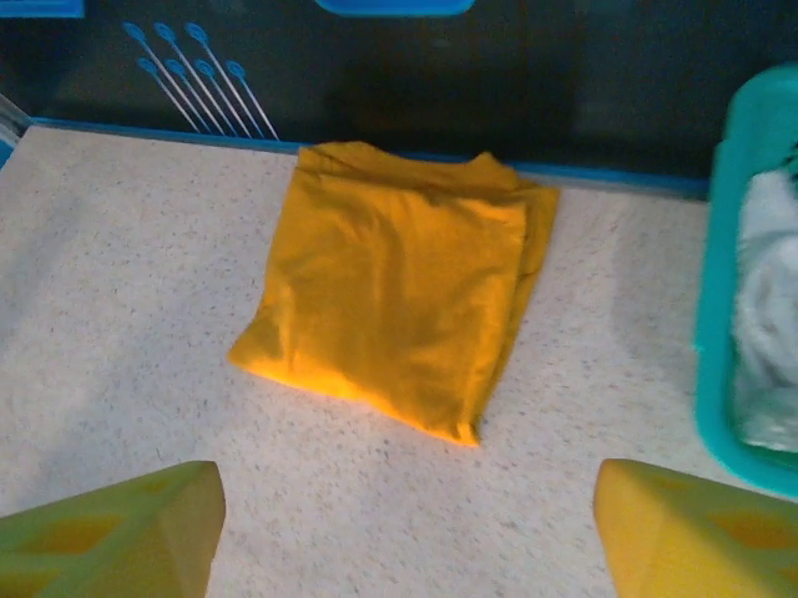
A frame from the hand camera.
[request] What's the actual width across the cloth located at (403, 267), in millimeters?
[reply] 229 millimeters
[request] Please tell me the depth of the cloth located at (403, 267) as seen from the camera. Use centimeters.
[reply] 40.8 centimeters
